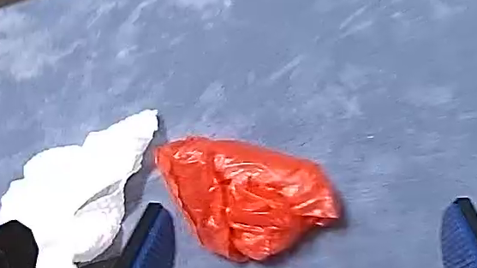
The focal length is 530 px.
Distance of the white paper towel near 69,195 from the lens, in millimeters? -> Approx. 239 mm
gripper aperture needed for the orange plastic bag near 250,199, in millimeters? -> Approx. 50 mm
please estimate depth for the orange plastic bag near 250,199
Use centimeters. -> Approx. 19.7 cm
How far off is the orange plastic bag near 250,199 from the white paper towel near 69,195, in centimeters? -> Approx. 10.5 cm
